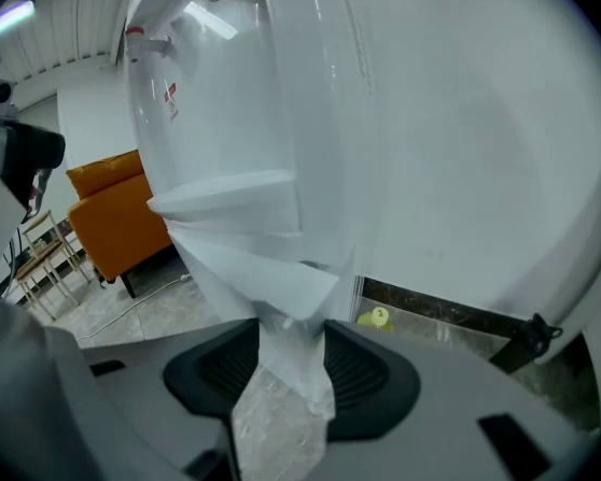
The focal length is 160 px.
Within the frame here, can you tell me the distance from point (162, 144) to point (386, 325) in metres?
0.479

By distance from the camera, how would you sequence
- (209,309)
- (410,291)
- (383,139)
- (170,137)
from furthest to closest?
(209,309) > (410,291) > (383,139) > (170,137)

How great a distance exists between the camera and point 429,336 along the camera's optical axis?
36.6 cm

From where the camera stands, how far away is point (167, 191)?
192 mm

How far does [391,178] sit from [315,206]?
1.037ft

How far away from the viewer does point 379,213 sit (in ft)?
1.201

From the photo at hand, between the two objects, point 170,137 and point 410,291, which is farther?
point 410,291

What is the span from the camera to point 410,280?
1.311 feet

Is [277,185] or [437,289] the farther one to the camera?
[437,289]

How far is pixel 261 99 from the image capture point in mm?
87

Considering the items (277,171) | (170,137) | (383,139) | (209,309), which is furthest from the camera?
(209,309)

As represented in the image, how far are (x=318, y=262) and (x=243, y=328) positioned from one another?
2.54 inches

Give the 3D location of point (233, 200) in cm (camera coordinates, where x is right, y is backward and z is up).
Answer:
(-4.0, -9.1, 2.4)

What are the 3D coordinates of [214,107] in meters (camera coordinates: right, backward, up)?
(-0.071, -0.104, 0.114)

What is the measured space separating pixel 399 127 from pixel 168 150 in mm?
396

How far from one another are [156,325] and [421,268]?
0.925m

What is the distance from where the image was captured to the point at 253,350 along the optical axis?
0.089 meters

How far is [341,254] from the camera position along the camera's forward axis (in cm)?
10.3

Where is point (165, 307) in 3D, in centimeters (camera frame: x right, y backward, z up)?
(-58.0, -54.1, -29.1)

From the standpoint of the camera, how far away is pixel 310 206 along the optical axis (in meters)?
0.089

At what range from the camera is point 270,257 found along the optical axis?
0.118 meters

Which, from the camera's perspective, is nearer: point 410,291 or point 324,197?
point 324,197

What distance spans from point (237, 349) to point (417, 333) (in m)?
0.534
